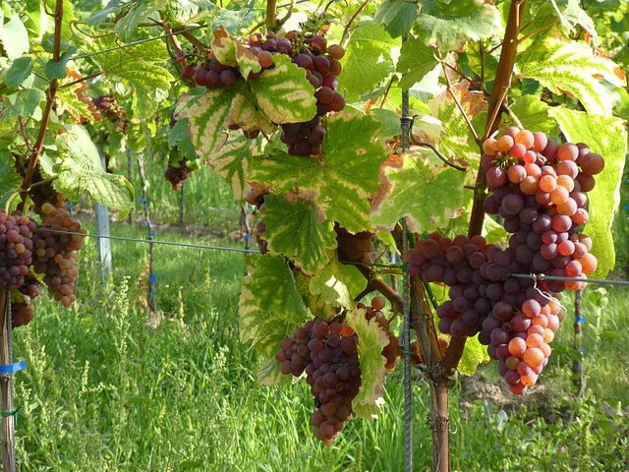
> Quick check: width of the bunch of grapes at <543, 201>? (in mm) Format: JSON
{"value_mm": 125}
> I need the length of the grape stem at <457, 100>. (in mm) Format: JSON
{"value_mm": 86}
